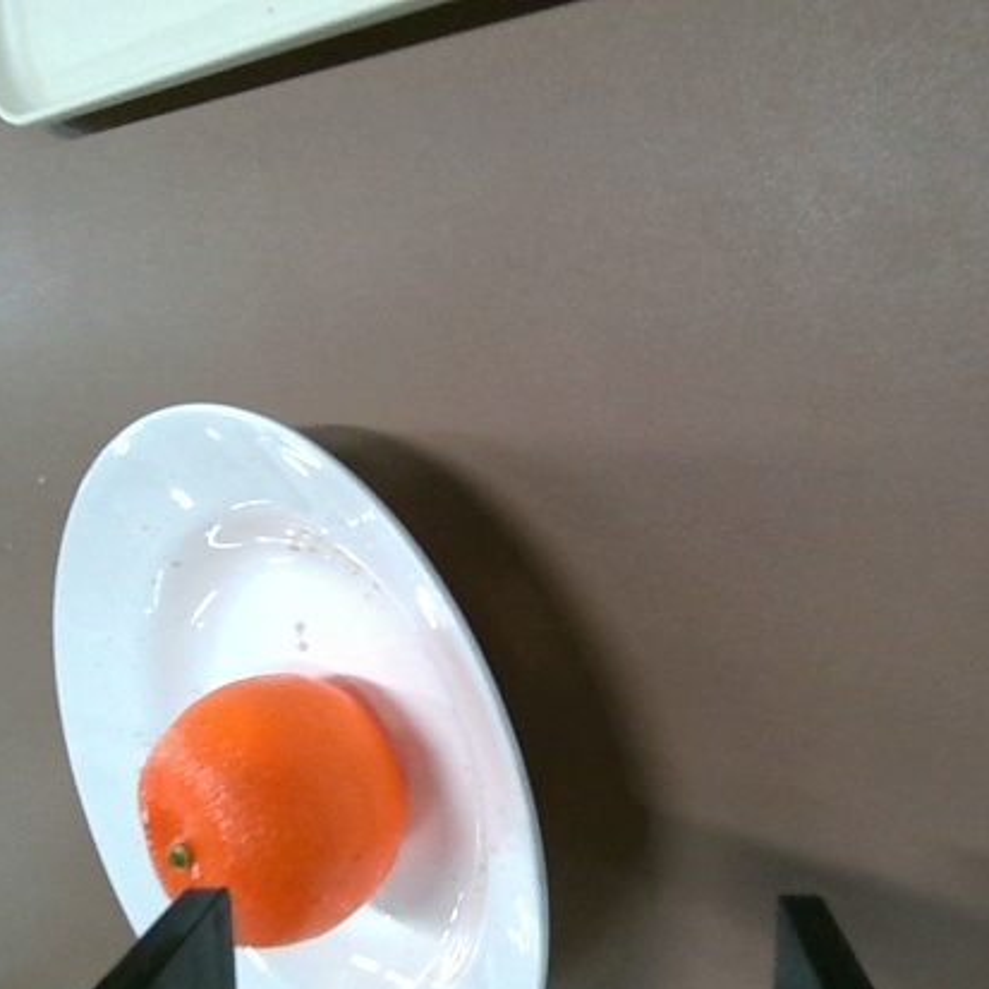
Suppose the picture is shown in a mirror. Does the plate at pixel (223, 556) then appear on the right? yes
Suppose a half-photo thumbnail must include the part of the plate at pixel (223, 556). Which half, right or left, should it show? left
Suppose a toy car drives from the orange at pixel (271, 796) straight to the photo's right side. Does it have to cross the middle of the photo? yes
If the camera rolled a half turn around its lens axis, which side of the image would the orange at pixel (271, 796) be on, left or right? right
